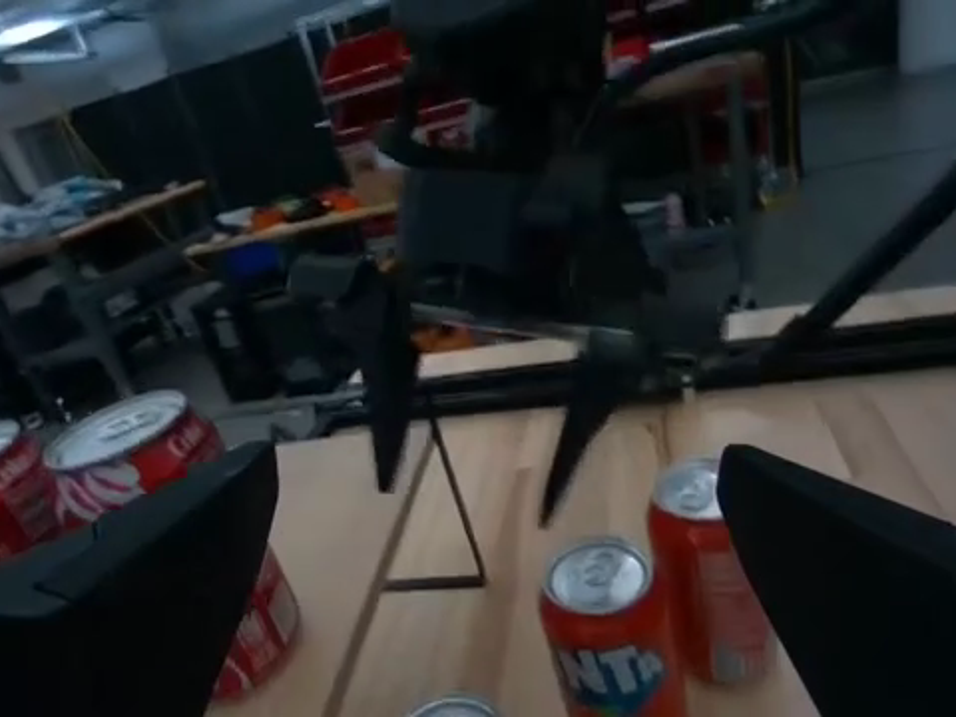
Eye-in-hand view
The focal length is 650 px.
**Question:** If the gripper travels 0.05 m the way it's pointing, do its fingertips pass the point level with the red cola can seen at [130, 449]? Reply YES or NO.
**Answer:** NO

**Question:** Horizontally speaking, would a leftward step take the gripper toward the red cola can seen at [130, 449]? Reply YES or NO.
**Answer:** YES

